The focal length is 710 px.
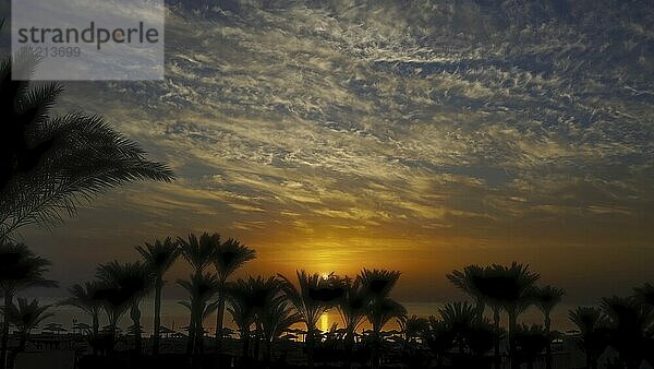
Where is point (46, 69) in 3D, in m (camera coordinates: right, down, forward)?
(-4.89, -2.00, 12.34)

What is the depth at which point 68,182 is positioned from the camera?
1304 cm

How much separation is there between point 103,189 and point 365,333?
30.8 metres

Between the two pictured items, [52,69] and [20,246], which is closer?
[52,69]

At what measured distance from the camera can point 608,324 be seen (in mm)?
29594

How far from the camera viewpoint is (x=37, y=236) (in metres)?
23.0

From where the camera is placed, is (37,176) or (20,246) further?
(20,246)

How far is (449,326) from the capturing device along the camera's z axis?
30797 mm

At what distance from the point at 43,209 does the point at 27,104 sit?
2220 millimetres

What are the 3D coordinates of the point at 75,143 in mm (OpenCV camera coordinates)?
(-4553, -741, 12828)

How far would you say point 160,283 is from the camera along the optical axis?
1251 inches

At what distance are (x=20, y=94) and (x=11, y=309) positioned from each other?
2877 cm

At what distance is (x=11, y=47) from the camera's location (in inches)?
471

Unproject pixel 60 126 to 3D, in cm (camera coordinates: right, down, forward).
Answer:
(-479, -105, 1273)

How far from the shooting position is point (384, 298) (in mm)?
36094

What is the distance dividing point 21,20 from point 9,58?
182cm

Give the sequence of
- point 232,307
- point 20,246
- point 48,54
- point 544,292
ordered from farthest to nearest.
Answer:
point 544,292 → point 232,307 → point 20,246 → point 48,54

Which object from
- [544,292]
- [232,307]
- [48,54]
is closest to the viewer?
[48,54]

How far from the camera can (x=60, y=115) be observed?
12.9 metres

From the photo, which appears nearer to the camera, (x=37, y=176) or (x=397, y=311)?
(x=37, y=176)

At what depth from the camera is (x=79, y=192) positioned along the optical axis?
13.4m

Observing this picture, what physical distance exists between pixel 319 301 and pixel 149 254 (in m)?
8.42

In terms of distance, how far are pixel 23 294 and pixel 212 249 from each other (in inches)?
421
